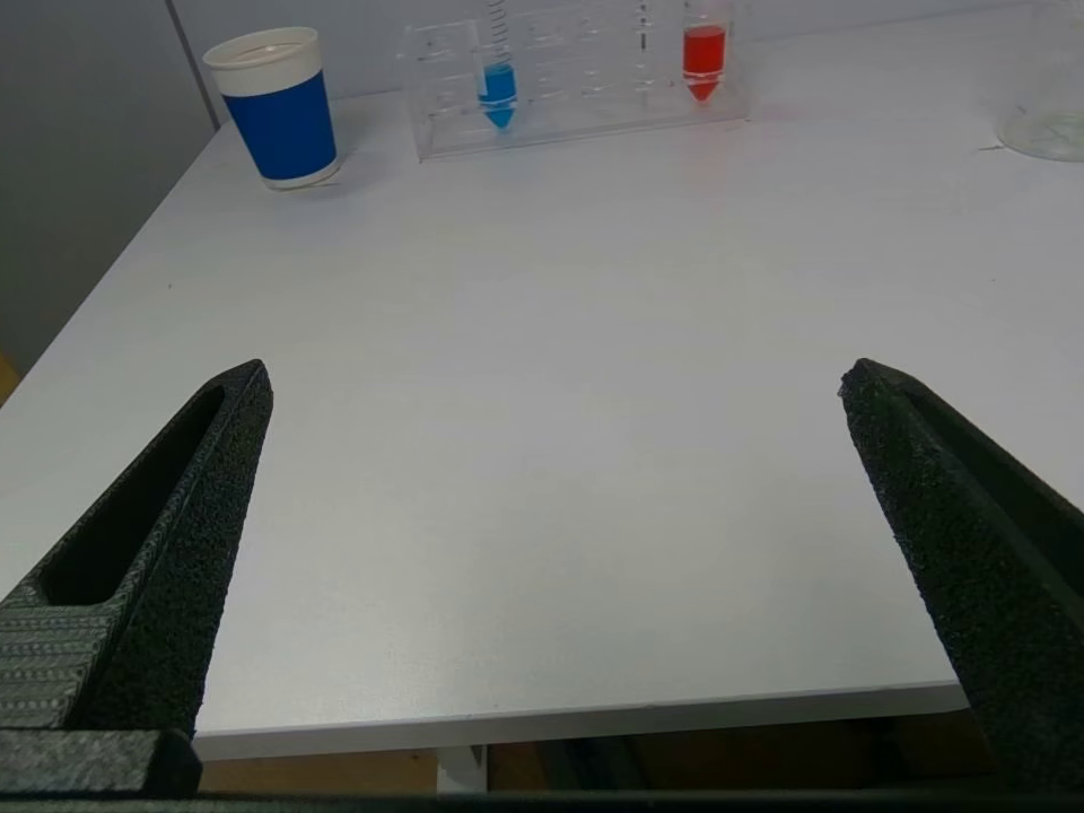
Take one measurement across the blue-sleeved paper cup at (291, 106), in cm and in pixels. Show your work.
Actual span ≈ 6.4 cm
Edges: (234, 117), (326, 101)
Span in the image = √((326 - 234)² + (117 - 101)²) = 93 px
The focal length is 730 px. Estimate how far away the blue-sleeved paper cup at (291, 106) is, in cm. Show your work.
Distance from the camera = focal length · actual span / span in the image = 730 · 6.4 / 93 = 50.2 cm
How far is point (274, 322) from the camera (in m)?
0.395
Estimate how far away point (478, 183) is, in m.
0.484
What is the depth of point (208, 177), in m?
0.566
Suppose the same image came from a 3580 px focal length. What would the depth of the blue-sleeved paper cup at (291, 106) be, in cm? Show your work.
Distance from the camera = focal length · actual span / span in the image = 3580 · 6.4 / 93 = 246.4 cm
